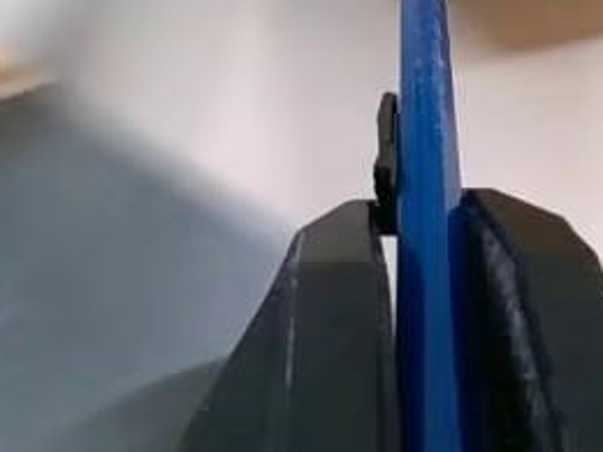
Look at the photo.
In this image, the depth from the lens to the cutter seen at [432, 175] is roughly 91 millimetres.
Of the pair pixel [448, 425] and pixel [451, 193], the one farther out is pixel [451, 193].
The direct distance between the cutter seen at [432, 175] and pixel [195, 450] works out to 39 millimetres.
